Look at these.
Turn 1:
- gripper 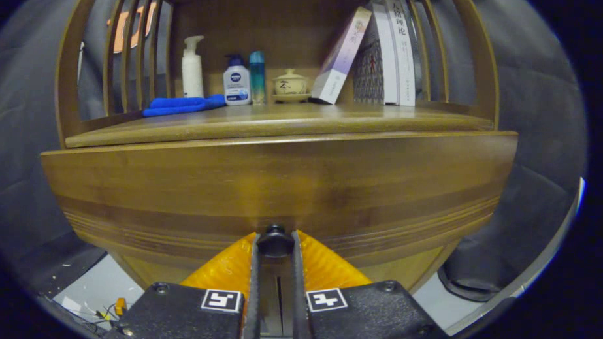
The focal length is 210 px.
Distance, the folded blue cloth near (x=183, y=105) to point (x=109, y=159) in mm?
243
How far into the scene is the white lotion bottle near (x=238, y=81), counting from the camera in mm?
407
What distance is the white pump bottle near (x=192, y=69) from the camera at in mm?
344
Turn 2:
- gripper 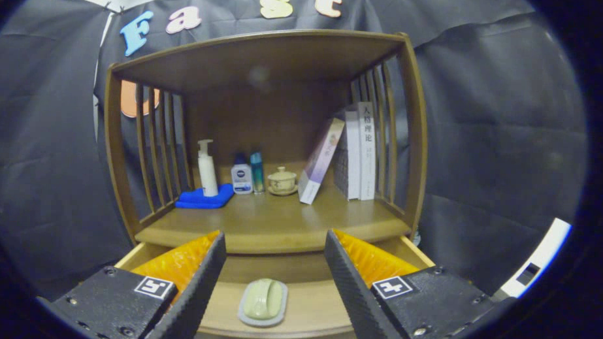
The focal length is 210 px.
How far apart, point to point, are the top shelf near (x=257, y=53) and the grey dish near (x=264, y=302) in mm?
483
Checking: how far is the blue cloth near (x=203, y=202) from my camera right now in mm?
495
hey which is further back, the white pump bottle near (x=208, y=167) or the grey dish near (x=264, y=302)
white pump bottle
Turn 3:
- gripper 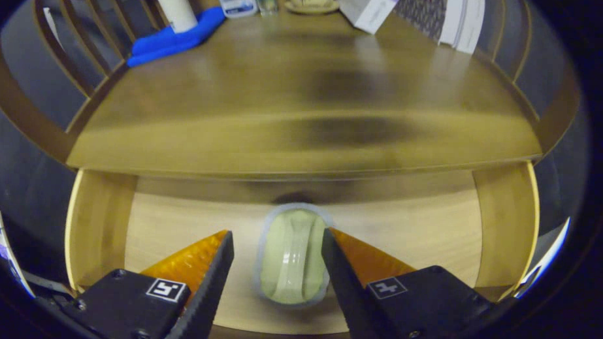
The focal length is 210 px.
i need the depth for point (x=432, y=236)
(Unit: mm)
186
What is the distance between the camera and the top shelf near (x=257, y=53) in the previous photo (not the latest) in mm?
315
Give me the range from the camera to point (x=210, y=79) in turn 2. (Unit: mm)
435
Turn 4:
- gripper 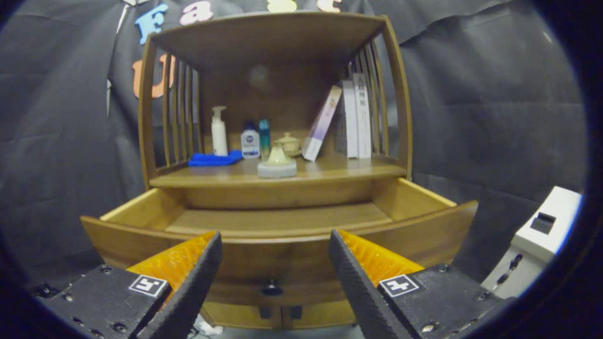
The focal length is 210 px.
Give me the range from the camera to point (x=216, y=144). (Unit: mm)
605
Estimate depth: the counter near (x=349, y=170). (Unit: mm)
426
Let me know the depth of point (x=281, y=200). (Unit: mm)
501
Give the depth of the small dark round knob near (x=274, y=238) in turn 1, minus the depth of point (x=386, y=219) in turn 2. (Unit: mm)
-256
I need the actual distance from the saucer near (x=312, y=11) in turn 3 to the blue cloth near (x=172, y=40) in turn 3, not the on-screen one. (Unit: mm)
209
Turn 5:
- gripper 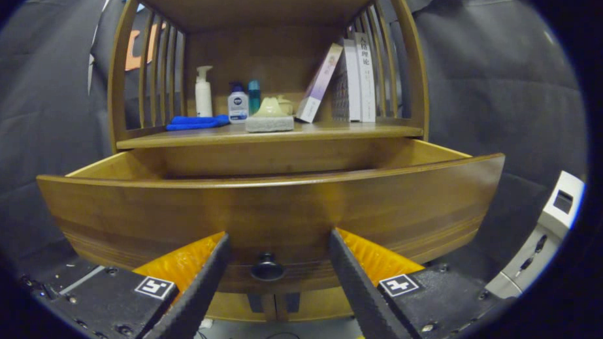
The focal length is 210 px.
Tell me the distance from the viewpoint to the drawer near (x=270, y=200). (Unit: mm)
135
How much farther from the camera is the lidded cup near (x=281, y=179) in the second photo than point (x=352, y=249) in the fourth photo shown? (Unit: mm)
449
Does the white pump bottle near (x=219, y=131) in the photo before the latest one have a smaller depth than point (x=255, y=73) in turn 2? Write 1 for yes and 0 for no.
0
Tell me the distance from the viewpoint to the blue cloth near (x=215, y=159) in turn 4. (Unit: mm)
554
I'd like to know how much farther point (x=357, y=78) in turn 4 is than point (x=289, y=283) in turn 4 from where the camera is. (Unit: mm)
314
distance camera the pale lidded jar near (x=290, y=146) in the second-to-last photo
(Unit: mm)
636
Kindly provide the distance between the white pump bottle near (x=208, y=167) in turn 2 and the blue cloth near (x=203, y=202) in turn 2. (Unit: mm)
116
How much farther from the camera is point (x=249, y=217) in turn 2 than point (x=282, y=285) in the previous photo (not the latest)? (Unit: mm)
242
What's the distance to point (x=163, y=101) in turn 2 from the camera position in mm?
440
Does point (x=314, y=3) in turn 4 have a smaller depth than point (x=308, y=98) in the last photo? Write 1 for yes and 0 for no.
0
